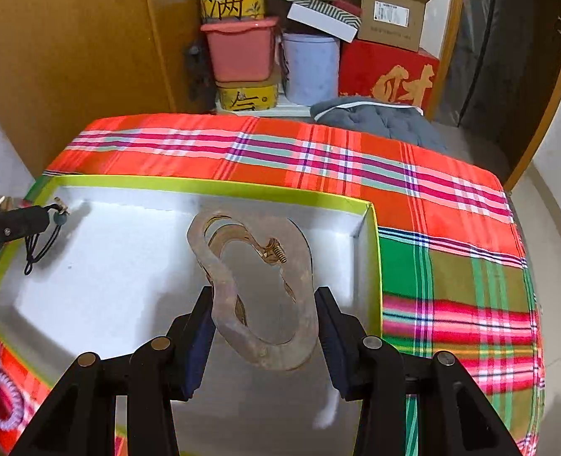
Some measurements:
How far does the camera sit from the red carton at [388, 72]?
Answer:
76.7 centimeters, roughly.
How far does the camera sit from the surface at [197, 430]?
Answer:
10.0 centimeters, roughly.
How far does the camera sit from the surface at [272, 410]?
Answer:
11.0 centimeters, roughly.
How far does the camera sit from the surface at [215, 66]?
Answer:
67.5 centimeters, roughly.
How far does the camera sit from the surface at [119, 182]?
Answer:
17.2 centimeters, roughly.
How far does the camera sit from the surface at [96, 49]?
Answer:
37.6 centimeters, roughly.
